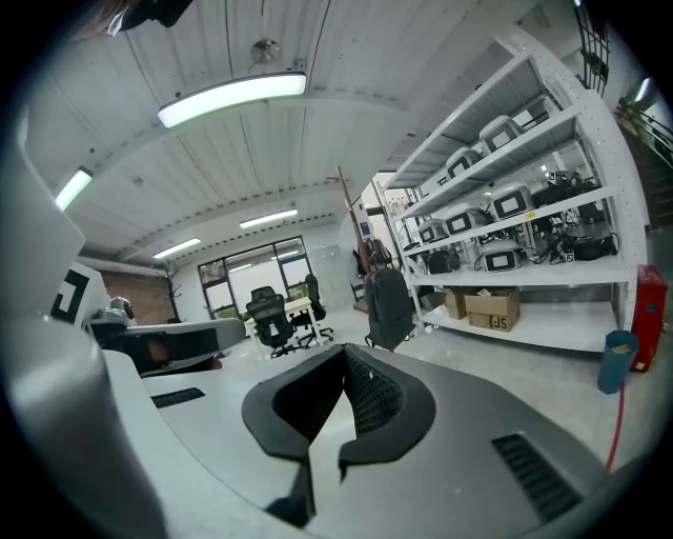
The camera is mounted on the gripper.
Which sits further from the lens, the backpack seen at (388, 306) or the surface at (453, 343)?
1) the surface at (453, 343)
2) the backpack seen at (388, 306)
1
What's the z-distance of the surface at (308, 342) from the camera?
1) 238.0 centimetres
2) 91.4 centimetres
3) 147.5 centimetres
1
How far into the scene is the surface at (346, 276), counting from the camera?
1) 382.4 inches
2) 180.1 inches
2
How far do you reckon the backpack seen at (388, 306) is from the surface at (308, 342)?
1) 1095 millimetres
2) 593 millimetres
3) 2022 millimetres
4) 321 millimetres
3
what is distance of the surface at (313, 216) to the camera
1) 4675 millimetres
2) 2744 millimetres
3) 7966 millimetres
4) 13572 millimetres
1
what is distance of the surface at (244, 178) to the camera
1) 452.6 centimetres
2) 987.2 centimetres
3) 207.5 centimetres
3
